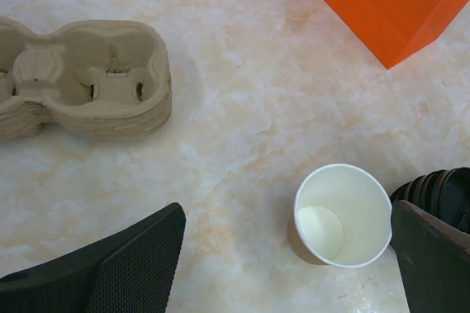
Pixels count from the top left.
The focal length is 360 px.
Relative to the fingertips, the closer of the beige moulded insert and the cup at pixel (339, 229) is the cup.
